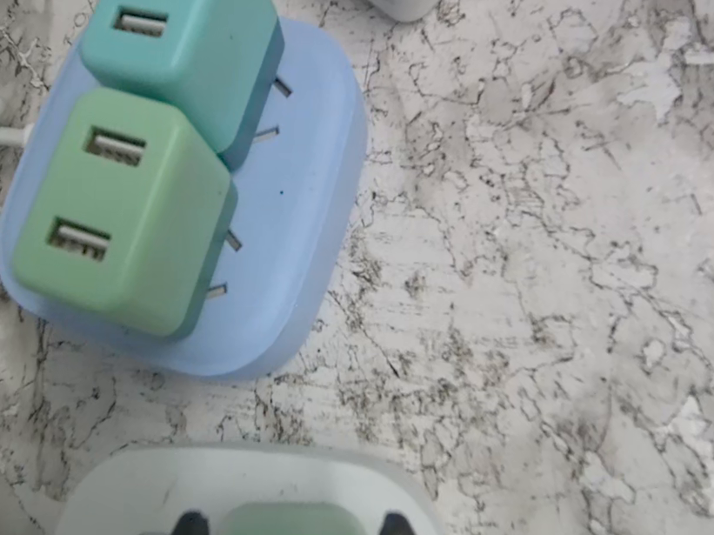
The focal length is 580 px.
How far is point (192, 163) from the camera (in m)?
0.116
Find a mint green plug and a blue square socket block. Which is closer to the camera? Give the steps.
Mint green plug: pixel (132, 210), depth ≈ 10.6 cm
Blue square socket block: pixel (300, 174), depth ≈ 14.8 cm
Compare the depths: 10.6 < 14.8
Closer: mint green plug
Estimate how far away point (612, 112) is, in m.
0.164
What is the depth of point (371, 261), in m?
0.168
